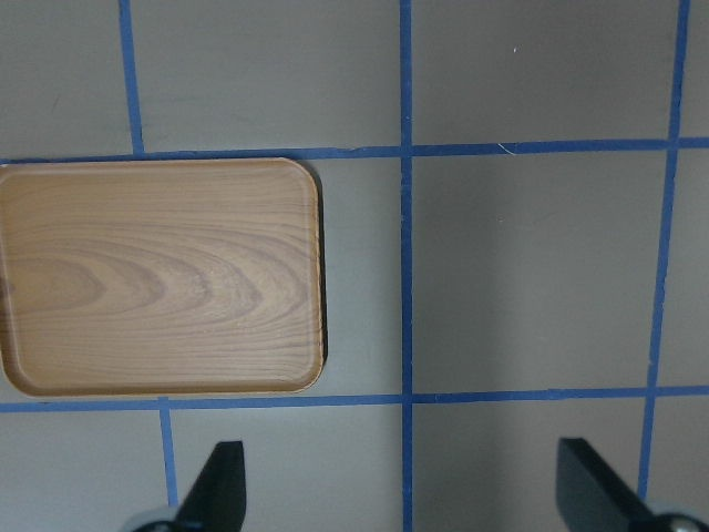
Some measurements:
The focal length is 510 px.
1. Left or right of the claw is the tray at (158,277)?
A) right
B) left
B)
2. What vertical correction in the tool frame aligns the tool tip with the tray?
up by 0.4 inches
